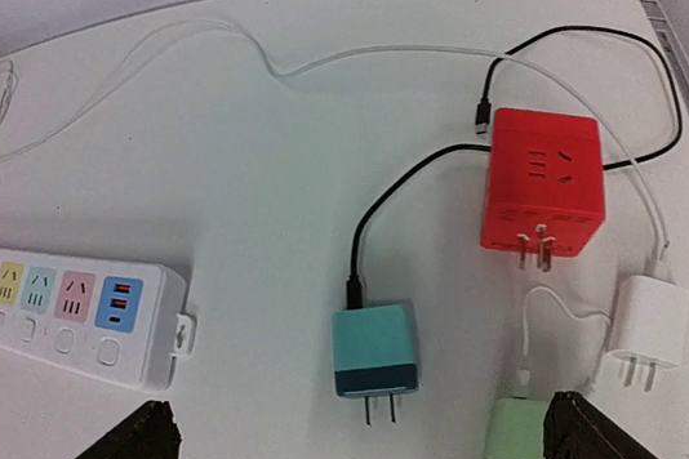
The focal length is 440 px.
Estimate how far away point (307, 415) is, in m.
0.225
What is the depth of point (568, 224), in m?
0.204
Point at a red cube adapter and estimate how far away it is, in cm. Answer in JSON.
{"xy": [545, 191], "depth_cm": 20.0}
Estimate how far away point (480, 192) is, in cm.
27.0
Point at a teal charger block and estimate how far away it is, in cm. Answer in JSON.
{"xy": [373, 339], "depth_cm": 21.4}
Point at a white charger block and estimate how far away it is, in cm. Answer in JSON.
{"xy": [94, 317], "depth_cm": 23.9}
